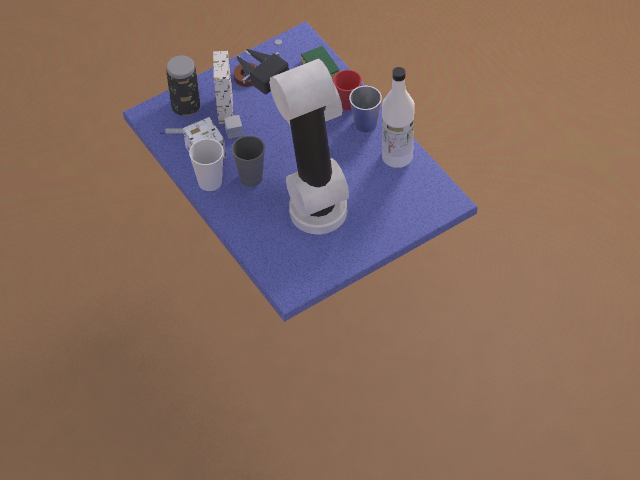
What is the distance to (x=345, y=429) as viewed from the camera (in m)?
4.484

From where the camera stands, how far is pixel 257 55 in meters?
4.033

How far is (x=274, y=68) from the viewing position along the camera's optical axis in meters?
3.981

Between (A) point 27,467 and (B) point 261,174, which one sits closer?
(B) point 261,174

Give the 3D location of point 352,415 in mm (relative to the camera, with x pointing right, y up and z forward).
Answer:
(88, -474, 4510)

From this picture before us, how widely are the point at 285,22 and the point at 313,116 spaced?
5.742ft

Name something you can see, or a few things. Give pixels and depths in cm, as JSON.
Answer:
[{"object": "block", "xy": [233, 126], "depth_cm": 408.4}]

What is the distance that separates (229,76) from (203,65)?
1.248m

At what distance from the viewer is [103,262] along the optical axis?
4837 mm

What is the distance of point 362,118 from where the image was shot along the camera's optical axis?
405.9cm

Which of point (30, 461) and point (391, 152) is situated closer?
point (391, 152)

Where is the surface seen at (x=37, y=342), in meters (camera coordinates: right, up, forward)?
(-0.791, -0.287, 4.678)

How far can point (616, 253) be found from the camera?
4.808 metres

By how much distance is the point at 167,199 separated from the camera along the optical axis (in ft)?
16.305

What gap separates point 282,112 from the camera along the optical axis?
3.699 m

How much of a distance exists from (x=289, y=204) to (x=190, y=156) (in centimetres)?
25.9

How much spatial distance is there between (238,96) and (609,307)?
4.143 feet

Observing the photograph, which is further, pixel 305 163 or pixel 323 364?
pixel 323 364
